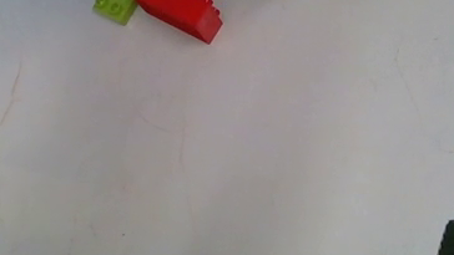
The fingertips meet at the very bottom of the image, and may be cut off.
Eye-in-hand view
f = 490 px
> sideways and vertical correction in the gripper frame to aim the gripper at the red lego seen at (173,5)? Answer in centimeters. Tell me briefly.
The gripper should go 1.5 centimeters left and 3.9 centimeters down.
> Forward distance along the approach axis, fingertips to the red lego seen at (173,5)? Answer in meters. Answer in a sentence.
The axial distance from the jaws to the red lego seen at (173,5) is 0.256 meters.
